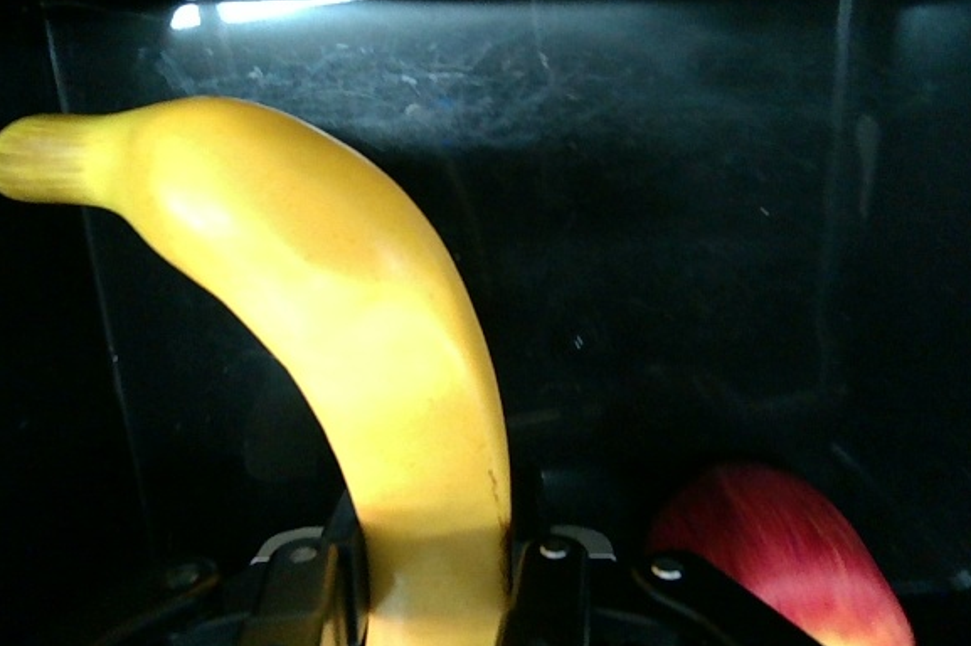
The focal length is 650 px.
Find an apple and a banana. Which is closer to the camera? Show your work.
Apple: pixel (749, 517), depth ≈ 19.2 cm
Banana: pixel (259, 206), depth ≈ 10.9 cm
Depths: 10.9 < 19.2
Closer: banana
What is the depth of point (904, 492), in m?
0.23
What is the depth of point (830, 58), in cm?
18.7
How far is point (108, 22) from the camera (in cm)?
17.4
